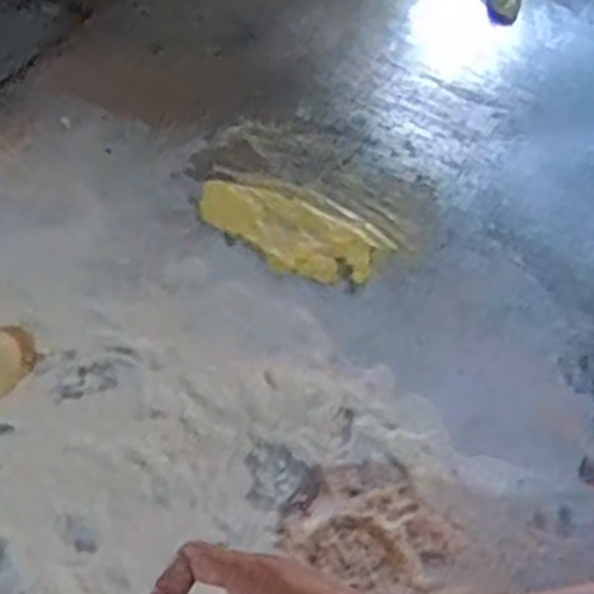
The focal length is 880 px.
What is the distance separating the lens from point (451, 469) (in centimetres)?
62.5

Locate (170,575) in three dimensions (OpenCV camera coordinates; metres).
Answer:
(-0.063, 0.138, 0.451)

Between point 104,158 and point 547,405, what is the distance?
0.412 meters

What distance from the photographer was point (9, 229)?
0.687m

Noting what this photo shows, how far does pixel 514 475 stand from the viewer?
62.7 centimetres

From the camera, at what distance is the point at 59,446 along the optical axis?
1.948 ft

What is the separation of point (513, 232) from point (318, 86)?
0.741ft

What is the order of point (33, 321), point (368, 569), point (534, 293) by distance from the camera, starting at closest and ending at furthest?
1. point (368, 569)
2. point (33, 321)
3. point (534, 293)

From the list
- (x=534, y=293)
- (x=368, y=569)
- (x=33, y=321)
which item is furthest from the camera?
(x=534, y=293)

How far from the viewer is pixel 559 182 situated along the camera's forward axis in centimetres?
78.8

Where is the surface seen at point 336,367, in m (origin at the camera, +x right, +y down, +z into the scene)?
(0.029, 0.051, 0.657)

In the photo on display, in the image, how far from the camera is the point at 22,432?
599 millimetres

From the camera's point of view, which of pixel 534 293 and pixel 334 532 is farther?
pixel 534 293

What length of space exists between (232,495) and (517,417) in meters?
0.217

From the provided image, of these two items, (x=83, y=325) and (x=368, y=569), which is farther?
(x=83, y=325)

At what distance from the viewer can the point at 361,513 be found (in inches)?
23.59

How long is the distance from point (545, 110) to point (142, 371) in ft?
1.546

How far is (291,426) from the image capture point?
0.625 meters

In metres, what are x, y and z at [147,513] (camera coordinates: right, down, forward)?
(-0.097, 0.138, 0.579)

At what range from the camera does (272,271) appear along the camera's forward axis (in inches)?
27.54

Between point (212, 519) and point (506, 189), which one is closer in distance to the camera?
point (212, 519)

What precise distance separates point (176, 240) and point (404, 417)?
0.228m

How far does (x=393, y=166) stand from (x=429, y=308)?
0.144m
